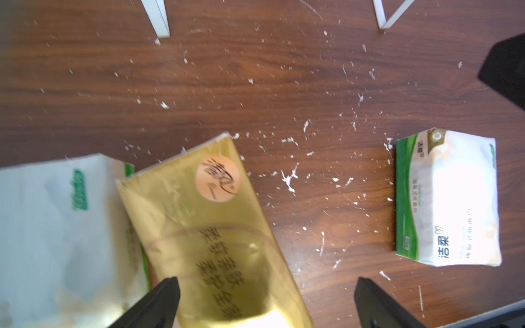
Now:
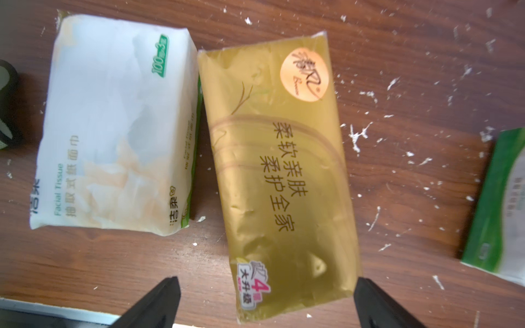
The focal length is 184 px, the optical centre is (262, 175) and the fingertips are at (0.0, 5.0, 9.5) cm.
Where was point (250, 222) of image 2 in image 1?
[202, 322]
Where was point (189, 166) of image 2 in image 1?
[140, 266]
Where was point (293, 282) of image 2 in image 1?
out of view
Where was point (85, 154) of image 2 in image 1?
[20, 316]
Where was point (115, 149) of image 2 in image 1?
[52, 300]
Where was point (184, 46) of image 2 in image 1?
[102, 171]
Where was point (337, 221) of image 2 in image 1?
[276, 291]
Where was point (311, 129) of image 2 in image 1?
[235, 224]
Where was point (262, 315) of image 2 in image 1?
out of view
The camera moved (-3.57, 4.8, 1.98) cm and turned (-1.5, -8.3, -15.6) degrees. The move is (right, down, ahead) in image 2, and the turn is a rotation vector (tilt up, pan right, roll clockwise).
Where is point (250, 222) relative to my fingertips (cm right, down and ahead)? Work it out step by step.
Same point in image 1: (202, 322)
Lens distortion: small, but non-square pixels can throw off triangulation
Estimated depth ≈ 9.8 cm
Right of the camera ≈ -0.6 cm
Down from the camera ≈ 2.3 cm
Offset = (right, down, depth) - fingertips = (-0.6, 2.3, 9.8) - (0.0, 5.0, 9.5) = (-0.6, -2.7, 0.3) cm
If I closed now, would that point be between the fingertips? no
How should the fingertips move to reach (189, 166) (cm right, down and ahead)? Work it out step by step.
Same point in image 1: (140, 266)
Lens distortion: small, but non-square pixels can throw off triangulation
Estimated depth ≈ 15.3 cm
Right of the camera = (x - centre x) · depth / focal length = (189 - 262) · 15.3 / 184 = -6.1 cm
Down from the camera = (y - centre y) · depth / focal length = (166 - 175) · 15.3 / 184 = -0.7 cm
Offset = (right, down, depth) - fingertips = (-6.1, -0.7, 15.3) - (0.0, 5.0, 9.5) = (-6.1, -5.7, 5.8) cm
If I closed now, would that point be between the fingertips? no
